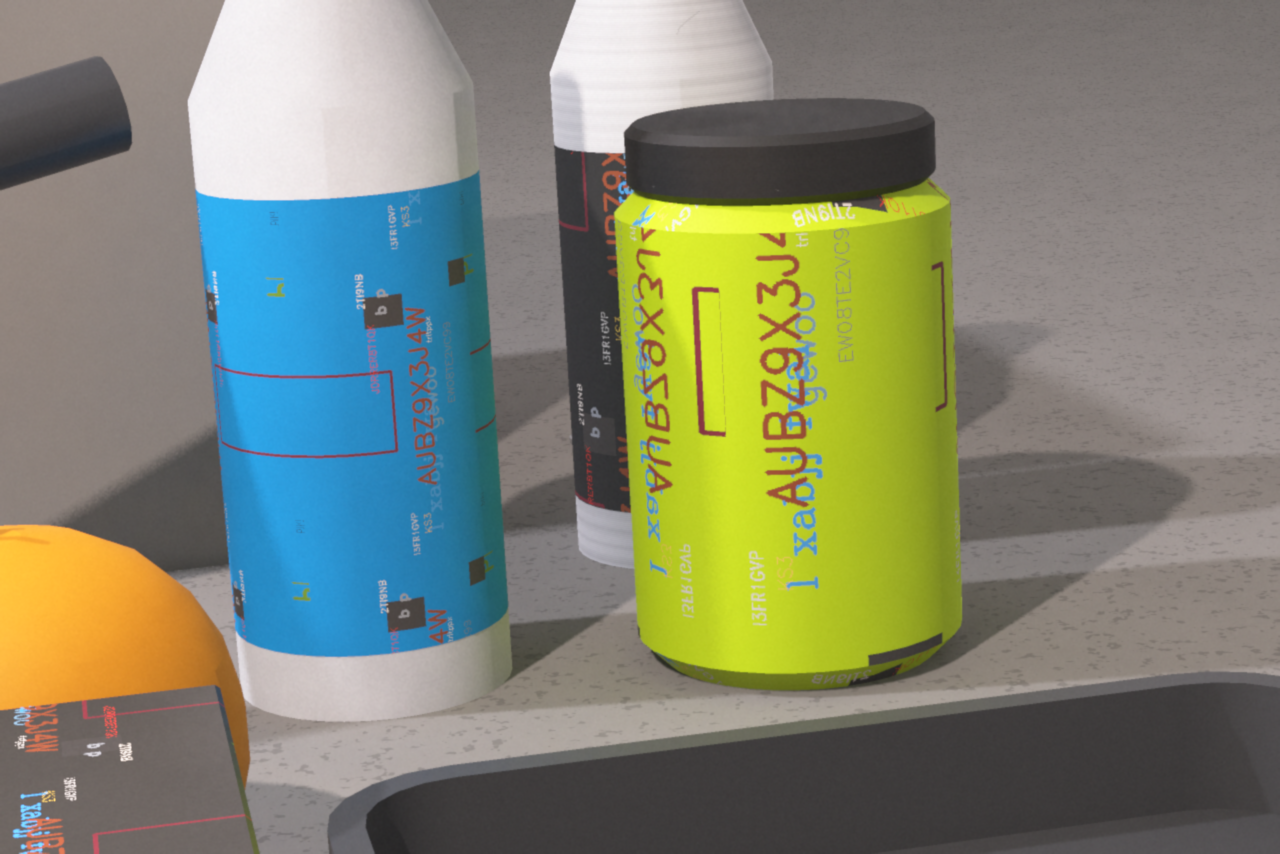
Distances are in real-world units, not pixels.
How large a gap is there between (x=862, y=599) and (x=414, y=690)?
10.1 centimetres

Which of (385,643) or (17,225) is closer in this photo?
(385,643)

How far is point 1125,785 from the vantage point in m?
0.520

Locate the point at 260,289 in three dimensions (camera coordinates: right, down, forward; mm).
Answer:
(-81, -29, 591)

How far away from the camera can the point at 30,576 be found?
0.463 metres

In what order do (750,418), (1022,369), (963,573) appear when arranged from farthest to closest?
(1022,369) → (963,573) → (750,418)

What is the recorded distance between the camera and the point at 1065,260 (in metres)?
1.119

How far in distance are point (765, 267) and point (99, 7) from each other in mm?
213

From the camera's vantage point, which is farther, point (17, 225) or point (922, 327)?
point (17, 225)

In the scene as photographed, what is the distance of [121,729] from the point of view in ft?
1.233

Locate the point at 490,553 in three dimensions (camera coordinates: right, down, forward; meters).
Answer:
(-0.034, 0.028, 0.621)

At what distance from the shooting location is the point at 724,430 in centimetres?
59.8

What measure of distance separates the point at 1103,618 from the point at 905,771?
15.7 cm

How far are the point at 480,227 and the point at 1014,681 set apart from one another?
0.509 feet

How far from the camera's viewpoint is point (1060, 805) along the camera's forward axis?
1.700ft

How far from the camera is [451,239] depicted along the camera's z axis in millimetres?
598

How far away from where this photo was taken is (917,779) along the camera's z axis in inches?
20.10

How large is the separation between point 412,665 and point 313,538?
36mm

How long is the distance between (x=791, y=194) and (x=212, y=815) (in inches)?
10.86

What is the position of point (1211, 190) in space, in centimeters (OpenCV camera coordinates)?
(26.3, -10.9, 127.5)

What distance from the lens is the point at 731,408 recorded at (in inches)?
23.47

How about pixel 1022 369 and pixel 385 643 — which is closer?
pixel 385 643

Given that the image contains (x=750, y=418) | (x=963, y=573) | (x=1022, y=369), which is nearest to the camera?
(x=750, y=418)
